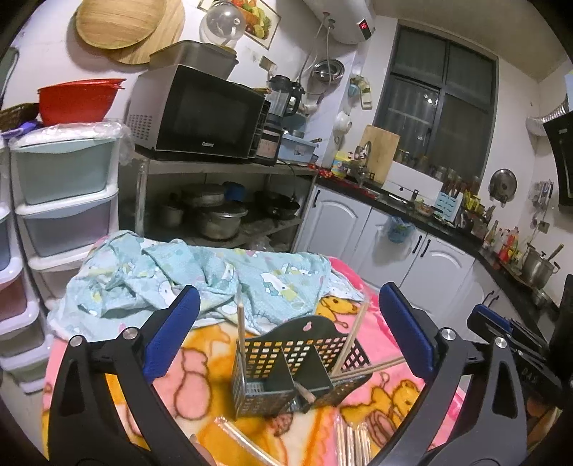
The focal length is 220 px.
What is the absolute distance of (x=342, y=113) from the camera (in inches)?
62.98

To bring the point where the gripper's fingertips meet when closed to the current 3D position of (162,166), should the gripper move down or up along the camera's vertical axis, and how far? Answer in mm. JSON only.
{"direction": "up", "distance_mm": 203}

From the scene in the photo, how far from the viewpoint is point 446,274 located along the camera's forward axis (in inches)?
45.43

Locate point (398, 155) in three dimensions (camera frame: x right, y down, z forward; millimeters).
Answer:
(985, -644, 1687)

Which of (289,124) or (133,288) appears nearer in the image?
(133,288)

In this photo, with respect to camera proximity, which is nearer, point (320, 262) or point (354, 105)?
point (320, 262)

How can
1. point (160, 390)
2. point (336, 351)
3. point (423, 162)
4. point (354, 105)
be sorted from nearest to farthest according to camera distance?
point (160, 390)
point (336, 351)
point (423, 162)
point (354, 105)

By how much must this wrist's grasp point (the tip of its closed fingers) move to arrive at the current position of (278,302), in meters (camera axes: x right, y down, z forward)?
(-0.018, 0.126, 0.333)

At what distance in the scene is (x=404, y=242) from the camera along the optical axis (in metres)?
1.268

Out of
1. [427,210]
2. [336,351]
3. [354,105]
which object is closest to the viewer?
[336,351]

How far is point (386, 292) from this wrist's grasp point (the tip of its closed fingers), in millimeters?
59

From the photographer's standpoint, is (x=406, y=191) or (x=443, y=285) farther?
(x=406, y=191)

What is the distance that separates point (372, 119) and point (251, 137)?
1.426m

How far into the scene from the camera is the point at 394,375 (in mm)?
343

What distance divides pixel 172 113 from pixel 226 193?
60.7cm

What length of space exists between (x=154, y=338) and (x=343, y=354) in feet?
0.956

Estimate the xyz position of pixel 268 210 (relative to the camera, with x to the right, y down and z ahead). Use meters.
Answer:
(-0.114, -0.112, 1.370)

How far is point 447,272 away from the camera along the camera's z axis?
1.147 meters

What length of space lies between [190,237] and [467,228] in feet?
6.385

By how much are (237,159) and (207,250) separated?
18.56 inches

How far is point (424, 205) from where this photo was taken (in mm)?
1451

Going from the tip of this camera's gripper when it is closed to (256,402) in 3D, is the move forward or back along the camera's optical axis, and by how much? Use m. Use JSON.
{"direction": "forward", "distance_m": 0.066}

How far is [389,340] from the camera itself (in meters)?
0.448

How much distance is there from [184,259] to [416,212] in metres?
1.516

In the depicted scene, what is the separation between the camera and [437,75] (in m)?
1.369

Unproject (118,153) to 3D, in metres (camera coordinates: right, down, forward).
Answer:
(-0.464, -0.207, 0.454)

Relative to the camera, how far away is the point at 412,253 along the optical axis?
125.7 centimetres
